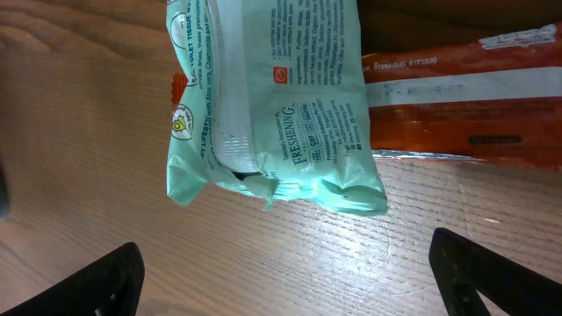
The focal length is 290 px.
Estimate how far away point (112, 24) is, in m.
0.176
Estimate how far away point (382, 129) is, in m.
0.105
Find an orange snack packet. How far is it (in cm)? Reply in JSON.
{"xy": [465, 99], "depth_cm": 9.4}
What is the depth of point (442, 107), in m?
0.097
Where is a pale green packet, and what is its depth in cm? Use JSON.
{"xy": [270, 140], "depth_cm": 8.6}
